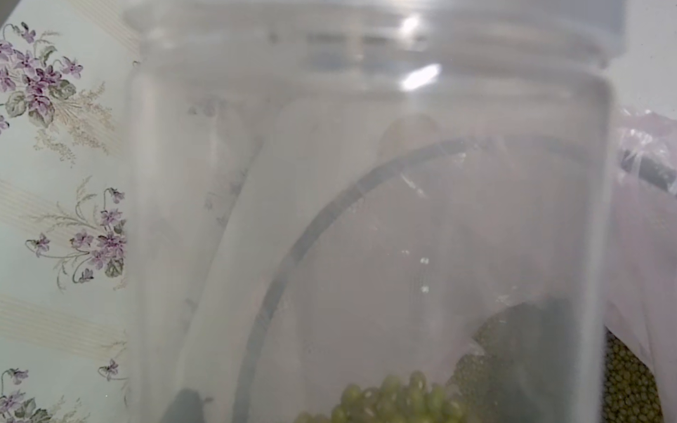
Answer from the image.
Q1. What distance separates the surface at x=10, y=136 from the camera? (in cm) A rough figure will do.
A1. The depth is 52 cm.

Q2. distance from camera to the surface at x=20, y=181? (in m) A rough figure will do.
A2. Depth: 0.53 m.

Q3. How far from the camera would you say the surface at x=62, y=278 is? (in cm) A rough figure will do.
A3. The surface at x=62, y=278 sits about 58 cm away.

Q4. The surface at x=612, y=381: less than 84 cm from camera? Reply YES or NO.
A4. YES.

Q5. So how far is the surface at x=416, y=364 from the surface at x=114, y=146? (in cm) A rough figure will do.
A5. Estimated: 62 cm.

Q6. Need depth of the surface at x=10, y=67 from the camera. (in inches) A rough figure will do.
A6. Looks like 20 in.

